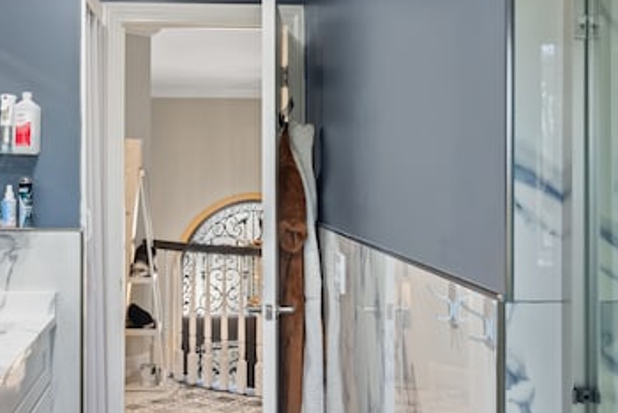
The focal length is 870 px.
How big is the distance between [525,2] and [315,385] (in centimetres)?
203

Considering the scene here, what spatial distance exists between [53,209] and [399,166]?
1362 mm

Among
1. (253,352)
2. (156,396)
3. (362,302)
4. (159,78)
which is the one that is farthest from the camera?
(159,78)

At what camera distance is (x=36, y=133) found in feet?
9.56

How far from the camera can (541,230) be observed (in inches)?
61.6

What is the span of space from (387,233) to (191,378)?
12.2 feet

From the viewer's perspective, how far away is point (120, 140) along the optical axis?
3722mm

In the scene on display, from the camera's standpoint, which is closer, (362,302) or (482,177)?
(482,177)

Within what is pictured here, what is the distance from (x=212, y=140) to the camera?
33.0 feet

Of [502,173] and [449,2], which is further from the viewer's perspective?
[449,2]

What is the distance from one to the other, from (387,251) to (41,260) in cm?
132

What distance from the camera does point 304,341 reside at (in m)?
3.37

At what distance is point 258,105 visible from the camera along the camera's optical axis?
9.77 meters

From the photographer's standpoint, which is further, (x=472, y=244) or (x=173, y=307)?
(x=173, y=307)

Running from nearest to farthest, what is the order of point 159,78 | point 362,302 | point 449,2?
point 449,2, point 362,302, point 159,78

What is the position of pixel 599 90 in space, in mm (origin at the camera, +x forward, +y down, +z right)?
(1577, -202, 505)

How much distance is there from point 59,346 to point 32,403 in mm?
384

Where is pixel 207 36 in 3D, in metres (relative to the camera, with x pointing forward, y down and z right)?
(6.53, -1.29, -0.77)

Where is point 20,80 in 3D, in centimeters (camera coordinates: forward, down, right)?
(297, -44, -101)

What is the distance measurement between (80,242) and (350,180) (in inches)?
38.1

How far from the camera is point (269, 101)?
3.11 m

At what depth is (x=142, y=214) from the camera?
21.4 ft

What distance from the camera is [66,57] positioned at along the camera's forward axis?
299cm
